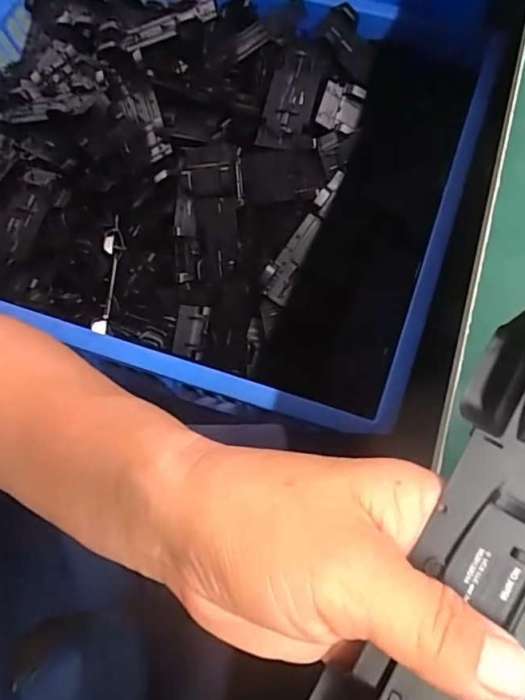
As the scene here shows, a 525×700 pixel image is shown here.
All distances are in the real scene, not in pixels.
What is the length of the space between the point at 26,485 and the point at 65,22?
90.7 cm

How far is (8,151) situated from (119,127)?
164 millimetres

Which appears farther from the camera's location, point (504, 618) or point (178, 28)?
point (178, 28)

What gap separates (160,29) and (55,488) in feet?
2.641

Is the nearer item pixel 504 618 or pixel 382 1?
pixel 504 618

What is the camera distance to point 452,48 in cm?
75.8

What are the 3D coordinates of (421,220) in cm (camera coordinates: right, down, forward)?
(21.4, -17.2, 64.9)

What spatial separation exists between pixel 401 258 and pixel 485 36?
377 mm

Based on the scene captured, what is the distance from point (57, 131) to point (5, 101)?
185mm

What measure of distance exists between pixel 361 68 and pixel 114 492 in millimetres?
777

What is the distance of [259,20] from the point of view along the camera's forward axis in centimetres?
81.7

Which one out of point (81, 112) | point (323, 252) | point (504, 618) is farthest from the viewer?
point (81, 112)

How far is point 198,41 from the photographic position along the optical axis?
82.0cm

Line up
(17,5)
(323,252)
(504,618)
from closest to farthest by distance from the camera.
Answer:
(504,618) < (323,252) < (17,5)

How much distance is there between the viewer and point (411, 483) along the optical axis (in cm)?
15.7

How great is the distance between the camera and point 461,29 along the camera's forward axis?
73.7 cm

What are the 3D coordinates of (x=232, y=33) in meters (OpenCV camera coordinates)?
(-0.040, -0.526, 0.847)

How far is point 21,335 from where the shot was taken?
27.5cm

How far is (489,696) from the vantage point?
135 mm

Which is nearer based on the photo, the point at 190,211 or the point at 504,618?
the point at 504,618

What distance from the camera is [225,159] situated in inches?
27.78

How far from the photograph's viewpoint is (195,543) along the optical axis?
0.154 metres

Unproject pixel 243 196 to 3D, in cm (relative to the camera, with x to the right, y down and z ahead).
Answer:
(-1.9, -22.3, 74.5)
